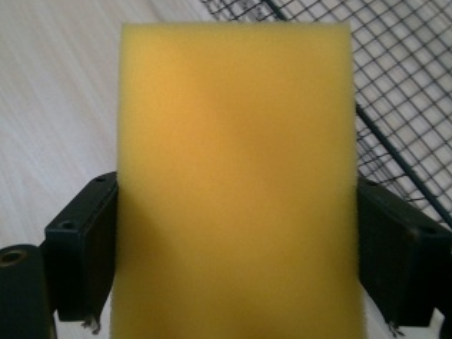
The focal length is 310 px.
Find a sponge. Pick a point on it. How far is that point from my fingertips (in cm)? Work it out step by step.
Where the fingertips would meet: pixel (224, 185), depth: about 11.2 cm
Sponge: pixel (233, 182), depth: about 8.5 cm
Forward = object depth - fingertip depth = 8.5 - 11.2 = -2.7 cm
Right of the fingertips: about 0.0 cm
Down from the fingertips: about -0.2 cm
Total distance = sqrt(forward^2 + right^2 + down^2) = sqrt((-2.7)^2 + 0.0^2 + (-0.2)^2) = 2.7 cm
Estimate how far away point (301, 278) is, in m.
0.083
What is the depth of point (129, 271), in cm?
8.4
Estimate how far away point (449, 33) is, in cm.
23.5
